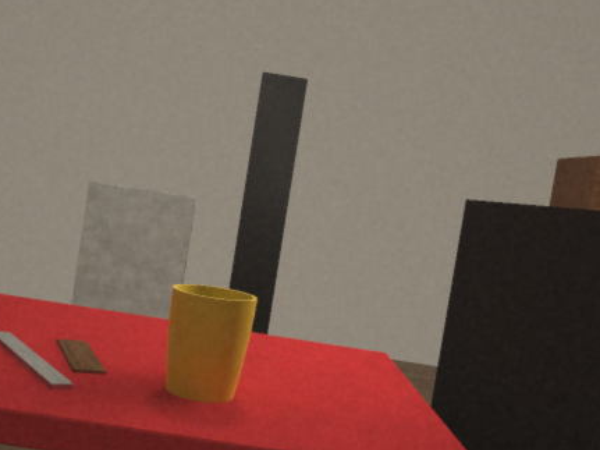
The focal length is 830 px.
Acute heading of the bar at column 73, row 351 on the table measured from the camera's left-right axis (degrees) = 66 deg
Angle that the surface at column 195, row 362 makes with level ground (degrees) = 84 deg
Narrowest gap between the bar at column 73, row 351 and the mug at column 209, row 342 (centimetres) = 6 centimetres
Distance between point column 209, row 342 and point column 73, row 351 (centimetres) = 19 centimetres
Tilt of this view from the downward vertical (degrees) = 88 deg
